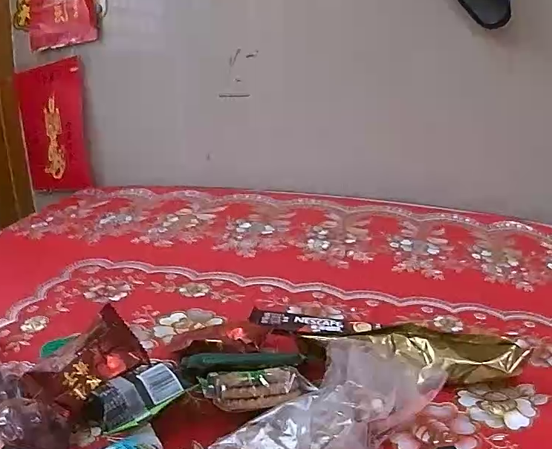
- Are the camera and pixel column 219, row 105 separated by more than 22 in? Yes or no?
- yes
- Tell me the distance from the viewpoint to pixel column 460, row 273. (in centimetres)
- Estimated at 46.7 cm.
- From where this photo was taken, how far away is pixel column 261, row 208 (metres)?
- Roughly 0.657 m.
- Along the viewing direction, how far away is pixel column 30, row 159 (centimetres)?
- That's 84.4 cm.
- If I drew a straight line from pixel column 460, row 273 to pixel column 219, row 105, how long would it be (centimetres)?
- Straight line: 45.7 cm.
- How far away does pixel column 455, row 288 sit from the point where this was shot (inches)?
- 17.1 in.
